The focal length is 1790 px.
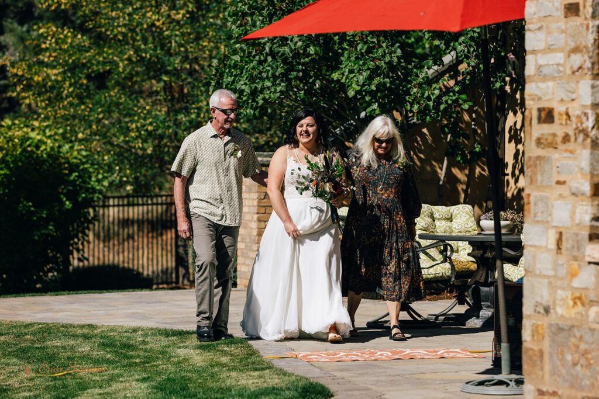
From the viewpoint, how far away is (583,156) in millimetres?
8911

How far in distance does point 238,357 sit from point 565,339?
14.9ft

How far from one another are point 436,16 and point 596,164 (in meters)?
1.35

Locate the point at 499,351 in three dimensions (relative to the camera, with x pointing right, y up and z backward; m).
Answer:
(1.35, -1.03, -12.15)

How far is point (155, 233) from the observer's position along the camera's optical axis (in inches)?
2289

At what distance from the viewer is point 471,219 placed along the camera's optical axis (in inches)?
830

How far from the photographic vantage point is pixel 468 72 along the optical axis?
904 inches

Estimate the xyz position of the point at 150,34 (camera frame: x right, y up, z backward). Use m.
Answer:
(-2.94, 3.27, -35.40)

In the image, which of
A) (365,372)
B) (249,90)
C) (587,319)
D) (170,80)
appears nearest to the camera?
(587,319)

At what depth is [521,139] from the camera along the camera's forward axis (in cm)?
2361

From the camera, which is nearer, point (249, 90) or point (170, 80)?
point (249, 90)

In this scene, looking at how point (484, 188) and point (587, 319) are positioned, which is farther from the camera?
point (484, 188)

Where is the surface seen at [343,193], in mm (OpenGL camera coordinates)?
(368, 49, -15150)

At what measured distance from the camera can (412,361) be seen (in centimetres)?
1309

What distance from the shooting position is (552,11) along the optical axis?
30.2ft

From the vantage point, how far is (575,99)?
29.6 feet

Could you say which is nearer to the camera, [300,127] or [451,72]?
[300,127]

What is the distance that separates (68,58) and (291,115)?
12.5m

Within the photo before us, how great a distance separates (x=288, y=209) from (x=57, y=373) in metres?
3.43

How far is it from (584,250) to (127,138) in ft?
85.9

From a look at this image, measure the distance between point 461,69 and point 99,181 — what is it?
36.6 ft

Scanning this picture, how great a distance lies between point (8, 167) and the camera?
26470 millimetres

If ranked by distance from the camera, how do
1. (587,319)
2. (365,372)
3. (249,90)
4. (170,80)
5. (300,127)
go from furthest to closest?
(170,80) → (249,90) → (300,127) → (365,372) → (587,319)
